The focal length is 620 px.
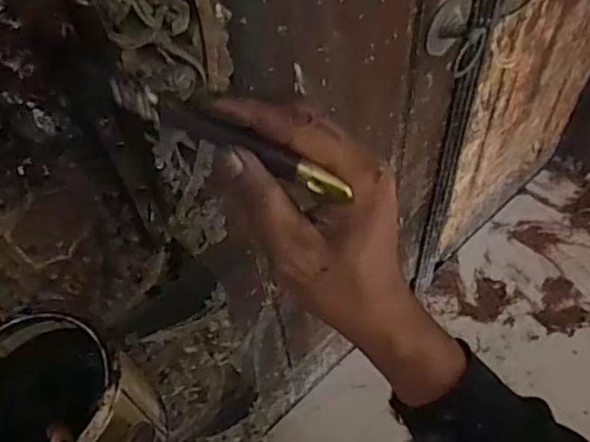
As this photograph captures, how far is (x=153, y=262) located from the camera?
0.540m

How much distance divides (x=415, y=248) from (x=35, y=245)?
1076 millimetres

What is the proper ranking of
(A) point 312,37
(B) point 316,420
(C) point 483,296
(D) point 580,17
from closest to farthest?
(A) point 312,37, (D) point 580,17, (B) point 316,420, (C) point 483,296

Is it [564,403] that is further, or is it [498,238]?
[498,238]

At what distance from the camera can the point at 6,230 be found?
1.233 ft

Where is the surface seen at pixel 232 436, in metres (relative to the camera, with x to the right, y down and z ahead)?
(-0.081, 0.279, 0.805)

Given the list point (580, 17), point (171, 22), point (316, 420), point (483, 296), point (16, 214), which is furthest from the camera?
point (483, 296)

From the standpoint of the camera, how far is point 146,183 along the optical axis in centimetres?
50.2

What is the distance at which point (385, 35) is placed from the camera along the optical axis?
79.3 cm

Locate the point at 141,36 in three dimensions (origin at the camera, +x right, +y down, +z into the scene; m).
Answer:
(-0.105, -0.126, 0.425)

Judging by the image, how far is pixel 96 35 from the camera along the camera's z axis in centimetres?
39.1

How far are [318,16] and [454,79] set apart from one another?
389 millimetres

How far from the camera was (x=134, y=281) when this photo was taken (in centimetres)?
52.0

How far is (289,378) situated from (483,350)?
487mm

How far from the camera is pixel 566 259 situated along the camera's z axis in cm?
157.6

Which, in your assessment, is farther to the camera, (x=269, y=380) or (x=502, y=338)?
(x=502, y=338)

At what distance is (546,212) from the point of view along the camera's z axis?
1651 mm

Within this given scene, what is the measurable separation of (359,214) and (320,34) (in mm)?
440

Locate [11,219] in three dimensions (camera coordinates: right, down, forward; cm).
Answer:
(-17.0, -0.1, 37.3)

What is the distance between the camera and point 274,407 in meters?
1.392

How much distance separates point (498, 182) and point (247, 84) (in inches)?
40.76

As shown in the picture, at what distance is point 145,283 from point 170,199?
78 mm

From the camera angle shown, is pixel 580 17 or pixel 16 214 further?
pixel 580 17
